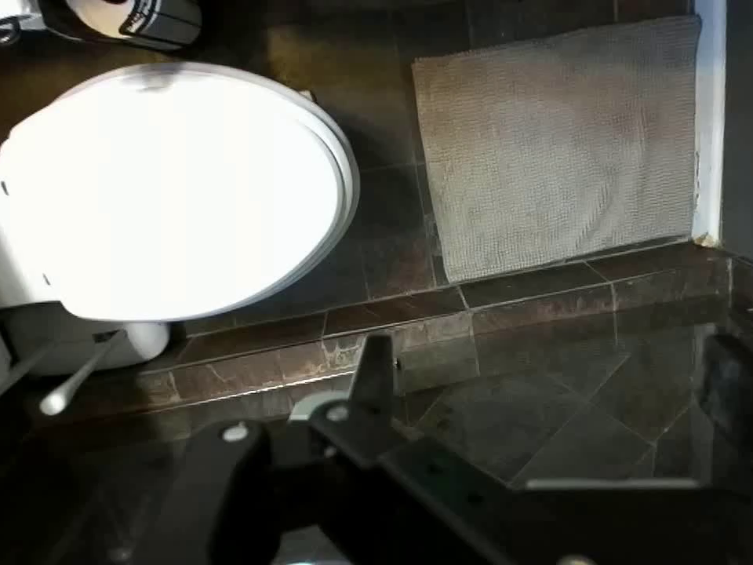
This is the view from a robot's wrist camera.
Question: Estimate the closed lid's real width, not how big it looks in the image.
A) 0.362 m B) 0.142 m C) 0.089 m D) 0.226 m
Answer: A)

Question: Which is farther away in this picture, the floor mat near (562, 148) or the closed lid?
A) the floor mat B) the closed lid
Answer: A)

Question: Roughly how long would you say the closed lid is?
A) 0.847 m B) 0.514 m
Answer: B)

